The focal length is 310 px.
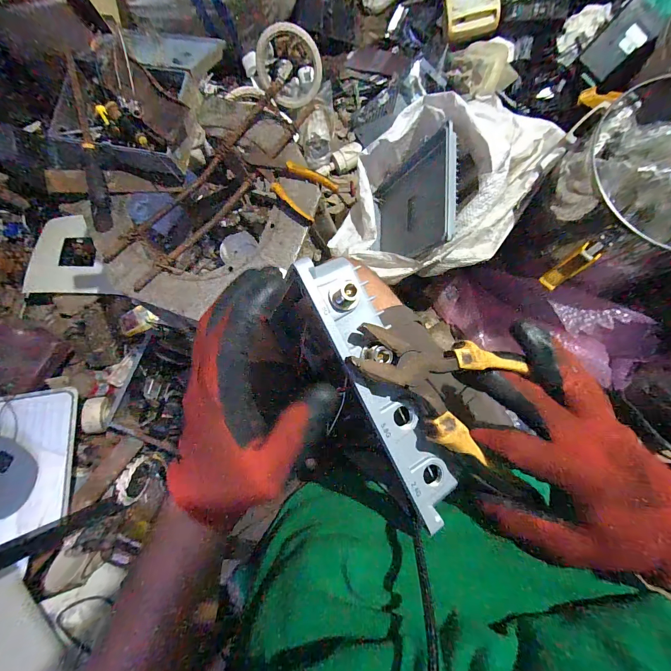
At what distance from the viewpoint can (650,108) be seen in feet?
1.894

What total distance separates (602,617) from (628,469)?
0.087m

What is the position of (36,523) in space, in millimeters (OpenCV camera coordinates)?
(-612, 385, 641)

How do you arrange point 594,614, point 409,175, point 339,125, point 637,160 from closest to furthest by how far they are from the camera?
point 594,614 < point 637,160 < point 409,175 < point 339,125

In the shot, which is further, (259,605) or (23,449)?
(23,449)

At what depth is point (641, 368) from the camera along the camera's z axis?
2.310 ft

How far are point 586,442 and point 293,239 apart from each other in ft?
1.535

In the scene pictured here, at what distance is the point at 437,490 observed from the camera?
22.9 cm

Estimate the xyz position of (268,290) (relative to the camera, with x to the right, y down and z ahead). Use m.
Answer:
(-0.040, -0.026, 0.184)

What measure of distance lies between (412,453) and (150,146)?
613 millimetres

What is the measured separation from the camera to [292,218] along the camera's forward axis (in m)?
0.538

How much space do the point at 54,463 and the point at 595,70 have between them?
149.7cm

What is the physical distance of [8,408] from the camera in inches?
28.74

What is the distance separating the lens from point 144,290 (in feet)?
1.769

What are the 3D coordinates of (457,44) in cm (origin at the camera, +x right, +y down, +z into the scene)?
(30.9, -73.8, 79.6)

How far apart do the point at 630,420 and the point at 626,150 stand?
0.574 meters

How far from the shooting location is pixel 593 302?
2.244 feet

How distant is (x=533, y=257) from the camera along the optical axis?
67.6 centimetres

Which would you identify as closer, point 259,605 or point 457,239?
point 259,605

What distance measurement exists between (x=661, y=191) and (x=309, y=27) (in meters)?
0.981

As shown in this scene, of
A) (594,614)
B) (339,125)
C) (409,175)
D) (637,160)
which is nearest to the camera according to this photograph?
(594,614)

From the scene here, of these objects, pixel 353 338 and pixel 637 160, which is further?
pixel 637 160

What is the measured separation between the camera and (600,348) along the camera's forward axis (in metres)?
0.721
